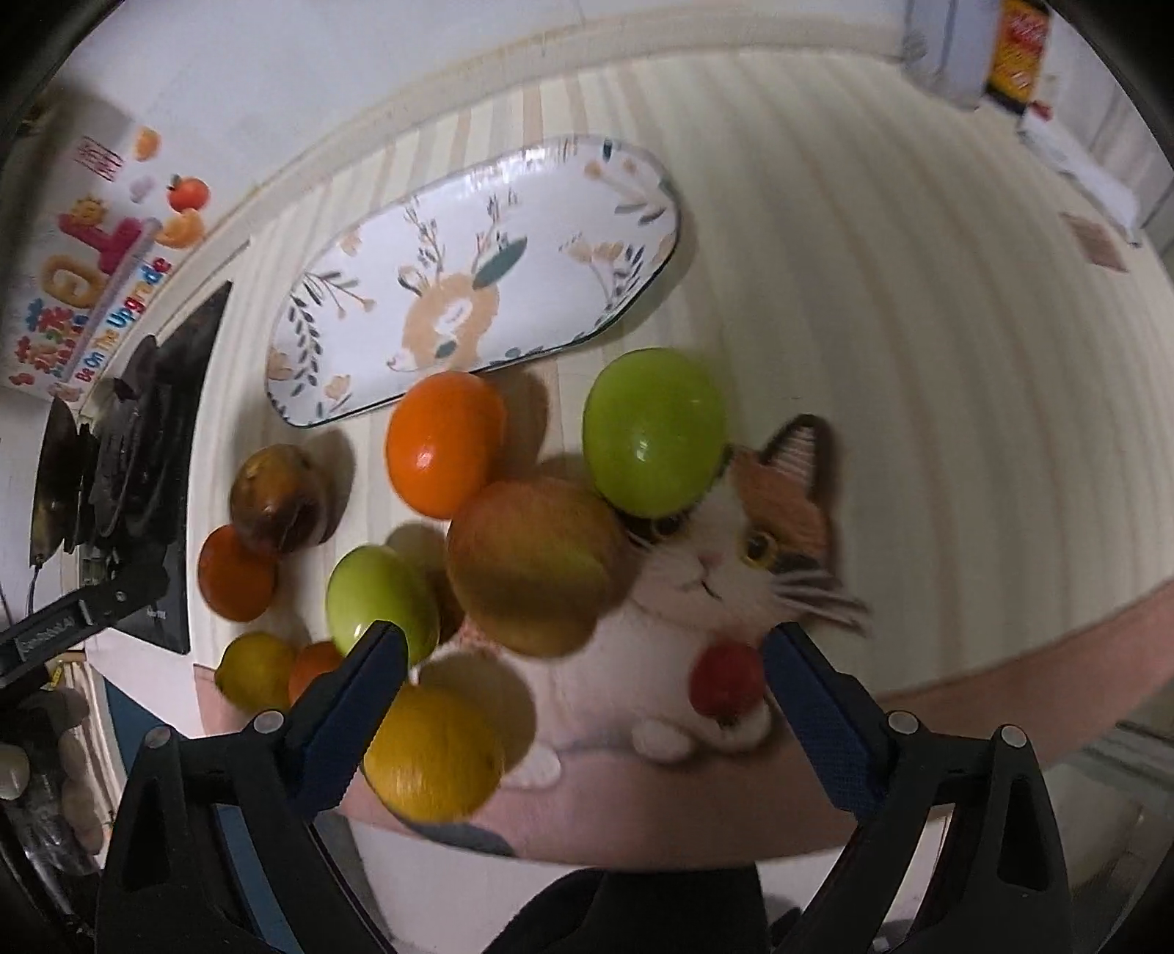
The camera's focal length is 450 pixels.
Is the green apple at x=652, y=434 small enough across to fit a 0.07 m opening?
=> Yes.
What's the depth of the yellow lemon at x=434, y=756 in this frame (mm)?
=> 145 mm.
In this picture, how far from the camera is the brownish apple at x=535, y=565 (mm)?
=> 143 mm.
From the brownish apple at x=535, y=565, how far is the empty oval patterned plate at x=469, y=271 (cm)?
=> 18.4 cm.
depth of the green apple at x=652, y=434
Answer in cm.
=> 15.0 cm.
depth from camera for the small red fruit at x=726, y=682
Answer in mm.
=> 151 mm.
